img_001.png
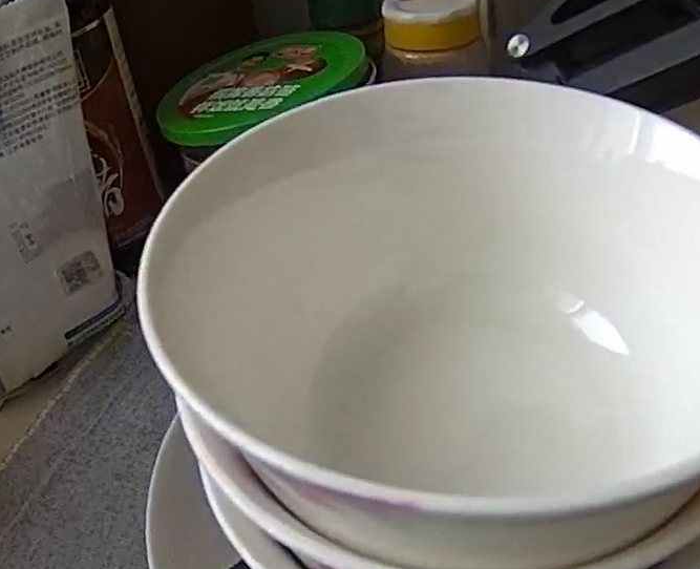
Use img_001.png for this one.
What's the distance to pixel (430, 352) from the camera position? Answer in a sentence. The scene depth at pixel (430, 352) is 160 millimeters.
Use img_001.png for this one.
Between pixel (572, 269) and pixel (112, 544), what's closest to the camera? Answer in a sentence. Between pixel (572, 269) and pixel (112, 544), the one closer to the camera is pixel (572, 269).
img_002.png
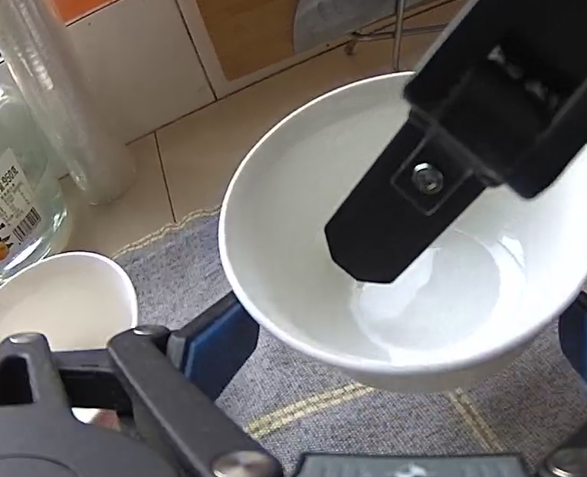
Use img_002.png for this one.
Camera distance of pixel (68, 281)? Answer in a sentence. The photo places pixel (68, 281) at a depth of 263 millimeters.
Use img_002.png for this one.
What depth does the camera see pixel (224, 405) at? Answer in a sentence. The range from the camera to pixel (224, 405) is 238 millimeters.
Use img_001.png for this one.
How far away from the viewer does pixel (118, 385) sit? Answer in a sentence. Pixel (118, 385) lies at roughly 323 millimeters from the camera.
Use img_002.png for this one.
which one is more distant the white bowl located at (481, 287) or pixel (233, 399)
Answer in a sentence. From the camera's viewpoint, the farther of the white bowl located at (481, 287) and pixel (233, 399) is pixel (233, 399).
